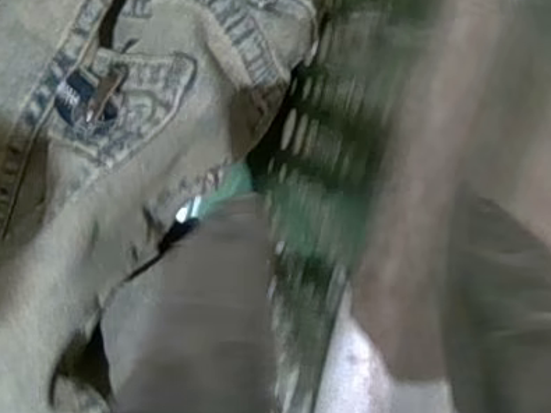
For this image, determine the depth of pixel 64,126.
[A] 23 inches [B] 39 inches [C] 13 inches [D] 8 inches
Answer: C
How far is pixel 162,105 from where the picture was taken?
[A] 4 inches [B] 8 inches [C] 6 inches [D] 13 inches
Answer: D
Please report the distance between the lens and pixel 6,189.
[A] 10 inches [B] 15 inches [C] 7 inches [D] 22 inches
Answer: B
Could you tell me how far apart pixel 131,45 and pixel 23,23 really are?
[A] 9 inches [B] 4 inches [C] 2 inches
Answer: C
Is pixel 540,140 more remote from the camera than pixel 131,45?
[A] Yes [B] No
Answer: A
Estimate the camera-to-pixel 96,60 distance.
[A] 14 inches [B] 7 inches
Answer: A
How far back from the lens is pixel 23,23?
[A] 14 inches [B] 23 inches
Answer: A
